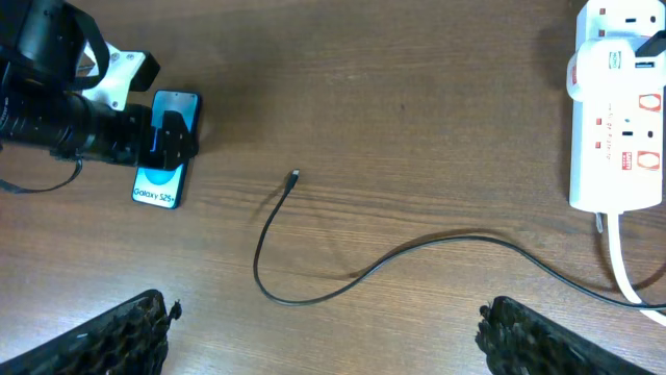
**Question:** After turning the picture upside down, would the phone at (158, 183) end up nearer the bottom edge than the charger at (616, 69)?
A: no
B: yes
**Answer:** A

**Question:** If the arm adds an item to the right end of the row formed by the phone at (158, 183) and the charger at (616, 69), which one does it go next to, the charger at (616, 69) or the phone at (158, 183)?
A: the charger
B: the phone
**Answer:** A

**Question:** If the charger at (616, 69) were pushed toward the right edge of the photo, would it get horizontally farther from the phone at (158, 183)?
A: no
B: yes
**Answer:** B

**Question:** A shout from the camera bounces off each object. Which of the charger at (616, 69) or the phone at (158, 183) sends its echo back slower?
A: the charger
B: the phone
**Answer:** B

